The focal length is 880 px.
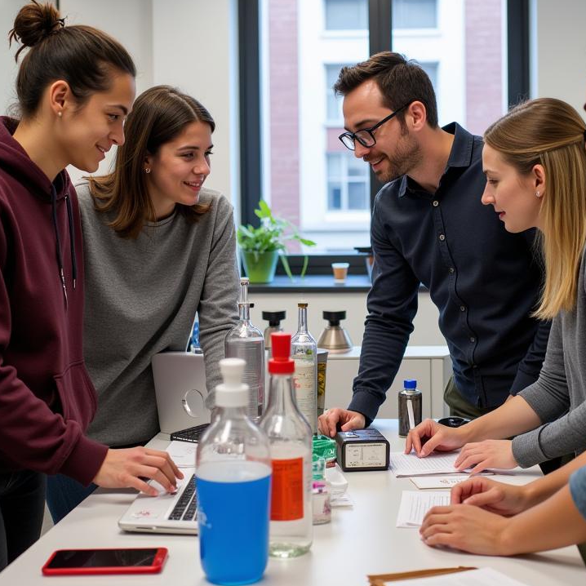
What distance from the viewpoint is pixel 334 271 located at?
459 cm

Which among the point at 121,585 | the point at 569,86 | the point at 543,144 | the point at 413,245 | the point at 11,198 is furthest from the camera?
the point at 569,86

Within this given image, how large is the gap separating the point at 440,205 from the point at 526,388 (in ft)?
1.92

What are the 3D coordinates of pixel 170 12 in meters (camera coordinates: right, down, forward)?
(-0.64, -1.45, 4.53)

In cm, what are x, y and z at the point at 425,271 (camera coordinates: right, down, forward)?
(34, -6, 223)

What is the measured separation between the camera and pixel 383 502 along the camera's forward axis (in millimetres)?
1447

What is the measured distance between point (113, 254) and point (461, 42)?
704cm

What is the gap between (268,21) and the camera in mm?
8428

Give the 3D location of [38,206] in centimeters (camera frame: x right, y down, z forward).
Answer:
(-44, -15, 154)

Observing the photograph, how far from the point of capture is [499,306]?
207cm

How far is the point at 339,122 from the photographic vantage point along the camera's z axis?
750 cm

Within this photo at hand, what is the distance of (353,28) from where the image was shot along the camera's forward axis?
27.6 feet

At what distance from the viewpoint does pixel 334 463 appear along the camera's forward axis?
5.45 ft

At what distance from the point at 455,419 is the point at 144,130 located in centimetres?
91

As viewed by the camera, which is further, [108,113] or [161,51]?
[161,51]

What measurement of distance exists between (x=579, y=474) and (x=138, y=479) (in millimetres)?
671

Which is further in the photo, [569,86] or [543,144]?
[569,86]

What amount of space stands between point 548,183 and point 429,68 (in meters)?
6.70

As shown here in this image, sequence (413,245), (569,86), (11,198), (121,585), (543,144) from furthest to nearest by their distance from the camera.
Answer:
(569,86) → (413,245) → (543,144) → (11,198) → (121,585)

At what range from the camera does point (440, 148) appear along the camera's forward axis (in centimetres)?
223

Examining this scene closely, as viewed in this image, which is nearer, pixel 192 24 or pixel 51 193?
pixel 51 193

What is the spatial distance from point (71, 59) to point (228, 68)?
10.1ft

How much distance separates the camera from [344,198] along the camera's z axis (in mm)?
8158
